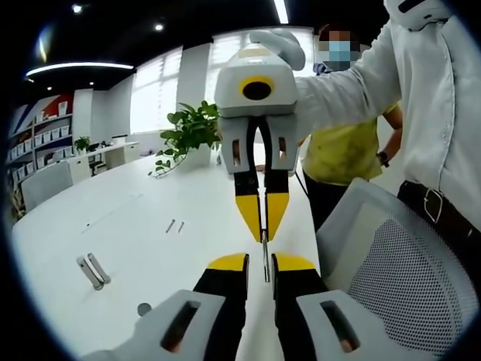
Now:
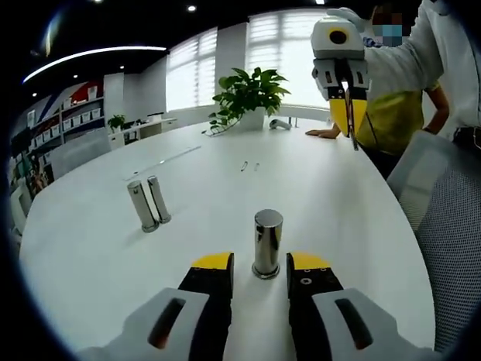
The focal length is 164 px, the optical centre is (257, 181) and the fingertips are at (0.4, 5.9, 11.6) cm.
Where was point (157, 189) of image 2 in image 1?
[96, 262]
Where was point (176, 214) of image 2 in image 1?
[114, 277]
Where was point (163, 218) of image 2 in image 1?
[105, 279]
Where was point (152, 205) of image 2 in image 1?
[95, 271]
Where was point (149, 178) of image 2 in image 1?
[89, 256]
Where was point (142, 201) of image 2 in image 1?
[87, 270]
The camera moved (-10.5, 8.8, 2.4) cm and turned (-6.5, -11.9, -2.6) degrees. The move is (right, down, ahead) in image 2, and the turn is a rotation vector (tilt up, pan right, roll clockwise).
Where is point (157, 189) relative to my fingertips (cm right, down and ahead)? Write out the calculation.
In image 1: (96, 262)
Lens distortion: too large to triangulate
Depth by eye ≈ 17.2 cm
Right of the camera ≈ -12.2 cm
Down from the camera ≈ 0.9 cm
Offset = (right, down, depth) - fingertips = (-12.2, 0.9, 17.2) - (0.4, 5.9, 11.6) = (-12.6, -5.0, 5.6) cm
Would closing now pinch that exact spot? no
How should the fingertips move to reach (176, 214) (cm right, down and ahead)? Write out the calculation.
In image 1: (114, 277)
Lens distortion: too large to triangulate
Depth by eye ≈ 20.6 cm
Right of the camera ≈ -11.5 cm
Down from the camera ≈ 4.6 cm
Offset = (right, down, depth) - fingertips = (-11.5, 4.6, 20.6) - (0.4, 5.9, 11.6) = (-11.9, -1.3, 9.0) cm
Would closing now pinch that exact spot? no
